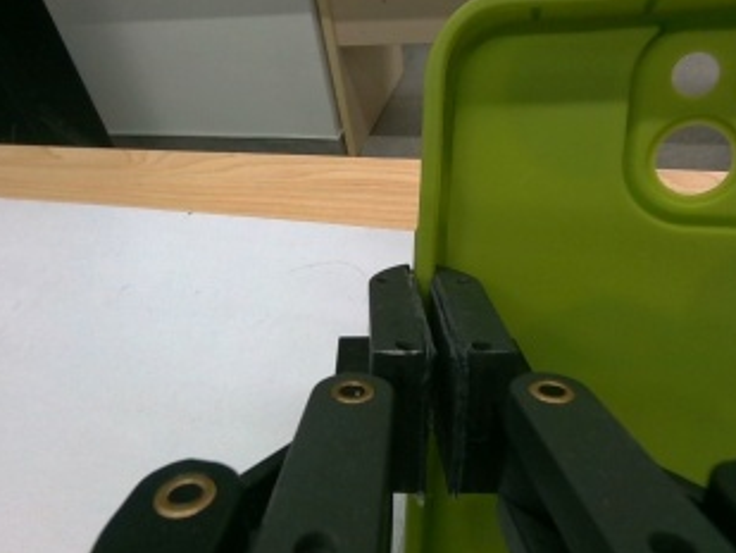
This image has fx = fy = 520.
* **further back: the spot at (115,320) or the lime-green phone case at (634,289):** spot at (115,320)
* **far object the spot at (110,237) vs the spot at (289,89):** spot at (289,89)
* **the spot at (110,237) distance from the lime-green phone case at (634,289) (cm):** 27.3
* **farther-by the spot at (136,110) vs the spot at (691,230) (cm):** 146.2
